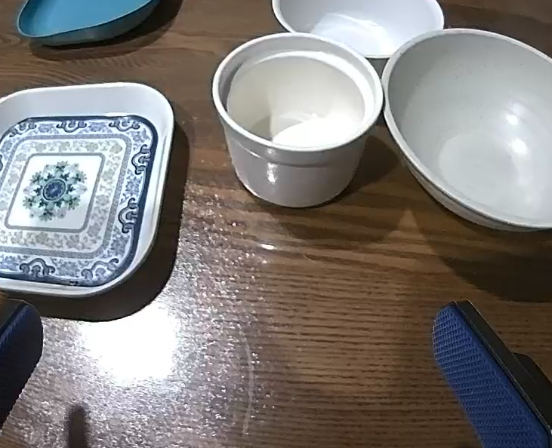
Which one is less deep in the scene, pixel (220,272) or pixel (523,443)?
Pixel (523,443).
how far past pixel (538,387) is pixel (74,289), depth-wise
(Unit: centimetres)
Around 13.4 centimetres.
Can you tell me which is farther away, the white bowls near (500,127) or pixel (155,1)?
Pixel (155,1).
Pixel (182,190) is how far from the camera? (Unit: centimetres)
Around 24.7 centimetres.
